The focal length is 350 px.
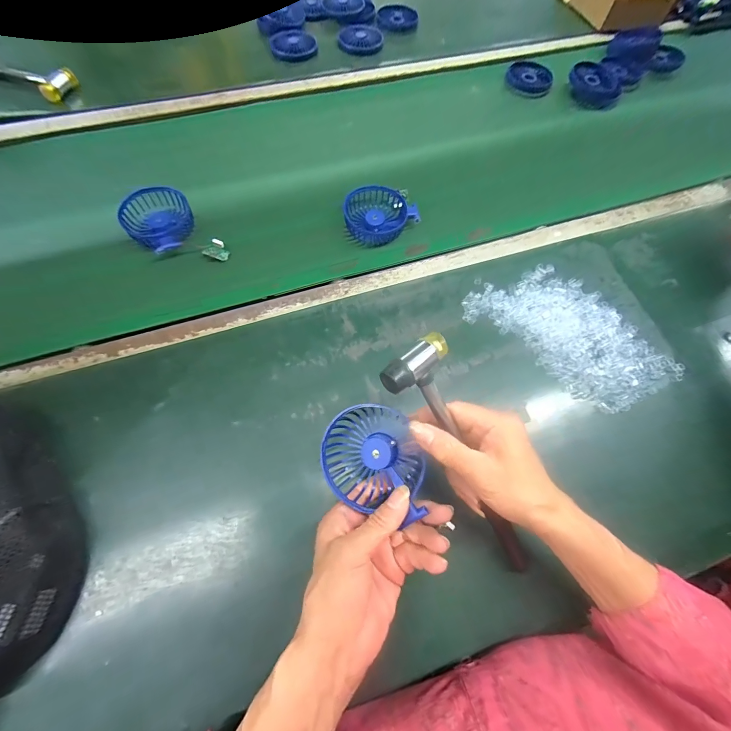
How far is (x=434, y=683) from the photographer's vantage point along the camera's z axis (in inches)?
10.65

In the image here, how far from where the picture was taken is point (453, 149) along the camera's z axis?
59.2 centimetres

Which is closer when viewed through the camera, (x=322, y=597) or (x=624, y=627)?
(x=322, y=597)

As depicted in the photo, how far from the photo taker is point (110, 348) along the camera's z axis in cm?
40.6

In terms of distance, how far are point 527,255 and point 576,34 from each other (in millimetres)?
655

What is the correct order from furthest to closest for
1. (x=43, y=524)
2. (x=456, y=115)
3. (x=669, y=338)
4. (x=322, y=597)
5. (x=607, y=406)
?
(x=456, y=115)
(x=669, y=338)
(x=607, y=406)
(x=43, y=524)
(x=322, y=597)

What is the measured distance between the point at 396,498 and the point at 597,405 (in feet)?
0.960

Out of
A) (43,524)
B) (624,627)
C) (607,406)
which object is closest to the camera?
(624,627)

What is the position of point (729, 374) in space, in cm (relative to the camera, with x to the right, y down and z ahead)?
(47.2, 1.2, 44.9)

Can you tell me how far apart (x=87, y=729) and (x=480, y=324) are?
0.516 m

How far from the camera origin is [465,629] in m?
0.314

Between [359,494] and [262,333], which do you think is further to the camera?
[262,333]

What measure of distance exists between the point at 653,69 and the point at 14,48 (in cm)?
118.4

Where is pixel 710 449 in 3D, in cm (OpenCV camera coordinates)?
(40.5, 9.9, 40.7)

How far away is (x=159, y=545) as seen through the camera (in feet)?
1.082

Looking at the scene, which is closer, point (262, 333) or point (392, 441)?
point (392, 441)

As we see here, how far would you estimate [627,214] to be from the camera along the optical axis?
53.6 cm

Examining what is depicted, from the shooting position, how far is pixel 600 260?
48.9 cm

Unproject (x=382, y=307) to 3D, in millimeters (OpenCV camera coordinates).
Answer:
(22, -75, 442)

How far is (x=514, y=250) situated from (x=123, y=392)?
518 millimetres

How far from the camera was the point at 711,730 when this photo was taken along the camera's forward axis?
0.213 meters

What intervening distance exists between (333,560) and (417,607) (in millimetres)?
147

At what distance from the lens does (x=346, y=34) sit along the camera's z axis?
66.7 centimetres
